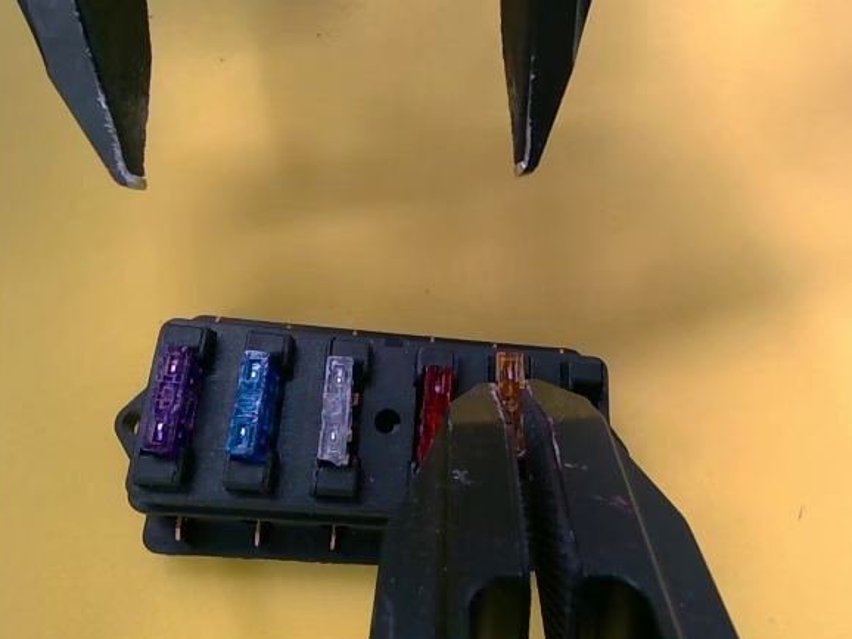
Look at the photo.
Sanity check: how long is the blue fuse located at 257,390 really in inches? 0.9
Camera-to-blue fuse located at 257,390 range in inches? 4.5
The red fuse located at 440,376 is how far from the camera in inches? 4.8
